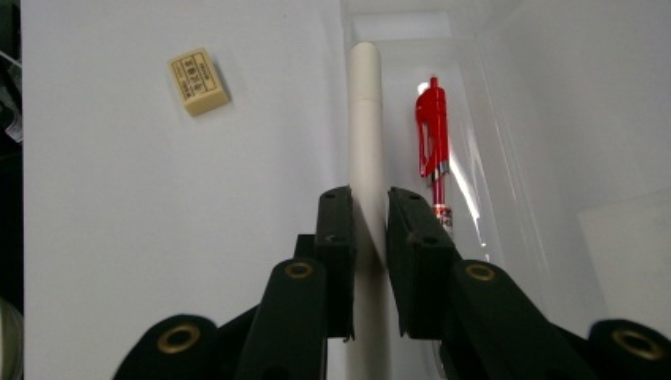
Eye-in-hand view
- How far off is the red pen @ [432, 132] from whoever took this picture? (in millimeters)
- About 177mm from the camera.
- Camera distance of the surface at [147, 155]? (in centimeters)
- The depth is 18.6cm.
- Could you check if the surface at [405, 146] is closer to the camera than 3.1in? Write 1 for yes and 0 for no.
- 0
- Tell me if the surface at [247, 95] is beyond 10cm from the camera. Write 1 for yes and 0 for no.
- 1
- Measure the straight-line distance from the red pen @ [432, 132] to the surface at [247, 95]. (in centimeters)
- About 10.6cm, straight-line.
